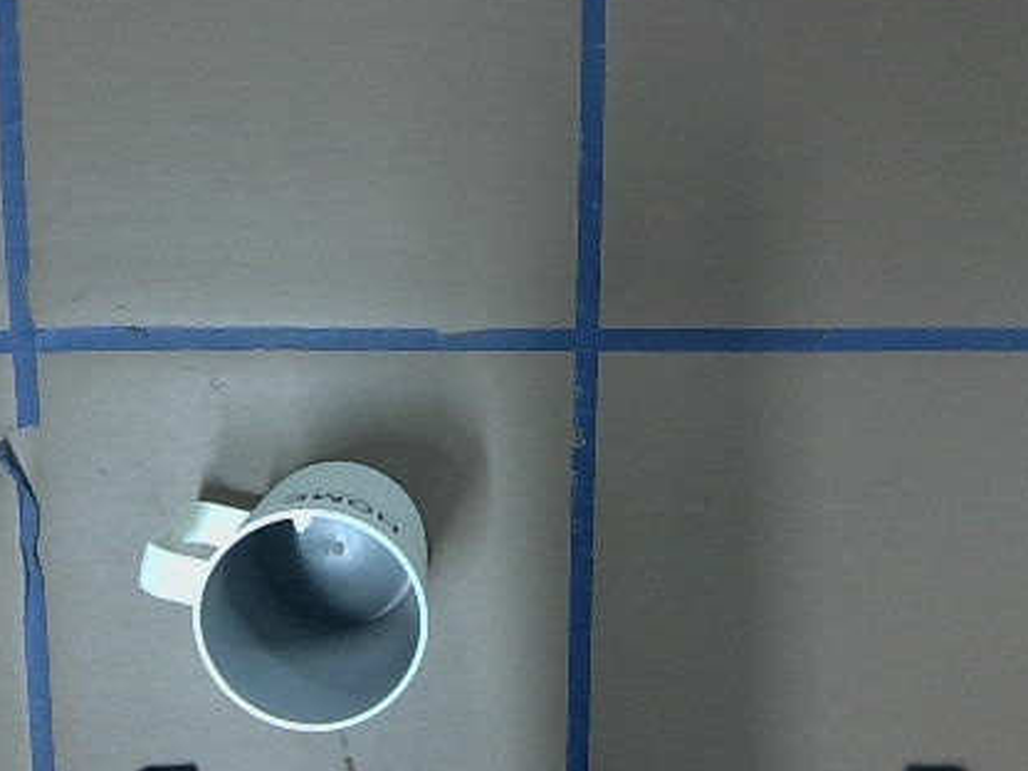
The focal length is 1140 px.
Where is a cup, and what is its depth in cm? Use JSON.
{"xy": [302, 586], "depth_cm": 50.7}
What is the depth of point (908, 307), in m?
0.489
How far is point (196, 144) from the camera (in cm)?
47.9
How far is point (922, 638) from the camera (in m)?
0.510
